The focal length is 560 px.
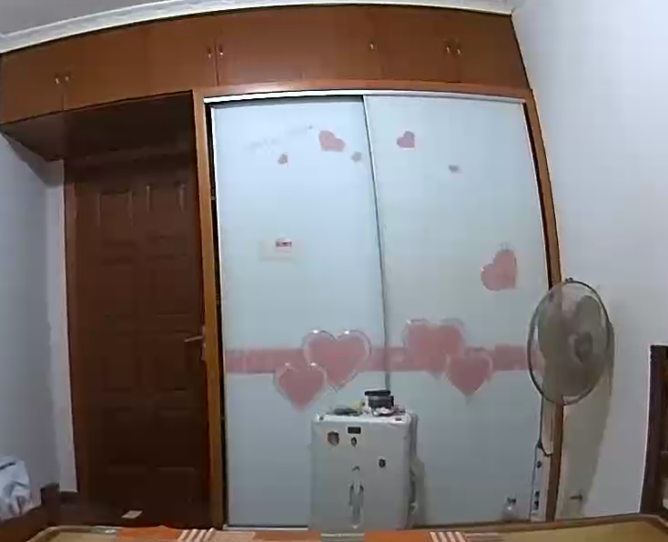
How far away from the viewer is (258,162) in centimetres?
245.7

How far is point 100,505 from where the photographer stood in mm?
2754

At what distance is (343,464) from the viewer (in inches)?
75.54

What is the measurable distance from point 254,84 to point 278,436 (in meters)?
1.57

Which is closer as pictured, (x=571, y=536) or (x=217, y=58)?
(x=571, y=536)

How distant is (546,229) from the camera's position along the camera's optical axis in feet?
8.08

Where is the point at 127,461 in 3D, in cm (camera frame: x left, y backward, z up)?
(111.6, -280.0, -103.5)

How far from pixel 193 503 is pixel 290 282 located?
1.37m

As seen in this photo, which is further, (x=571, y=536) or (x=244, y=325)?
(x=244, y=325)

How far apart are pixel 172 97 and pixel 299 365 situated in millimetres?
1346

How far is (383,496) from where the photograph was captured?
188.6 cm

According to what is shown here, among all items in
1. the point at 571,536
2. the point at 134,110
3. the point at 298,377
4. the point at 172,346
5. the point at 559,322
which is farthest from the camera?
the point at 172,346

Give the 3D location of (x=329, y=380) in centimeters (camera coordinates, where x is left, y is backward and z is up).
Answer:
(1.5, -233.6, -45.4)

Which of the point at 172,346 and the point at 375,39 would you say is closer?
the point at 375,39

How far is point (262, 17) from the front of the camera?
252.3 centimetres

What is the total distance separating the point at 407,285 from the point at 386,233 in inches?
9.25

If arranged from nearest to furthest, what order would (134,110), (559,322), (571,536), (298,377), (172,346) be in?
(571,536)
(559,322)
(298,377)
(134,110)
(172,346)

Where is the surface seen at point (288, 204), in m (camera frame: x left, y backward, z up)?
(0.185, -2.436, 0.289)

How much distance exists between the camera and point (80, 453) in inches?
110.03

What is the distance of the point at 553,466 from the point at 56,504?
1.88 meters

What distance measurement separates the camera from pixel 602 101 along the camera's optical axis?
74.70 inches

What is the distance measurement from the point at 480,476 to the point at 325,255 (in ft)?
3.80

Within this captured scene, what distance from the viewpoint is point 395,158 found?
2481 millimetres
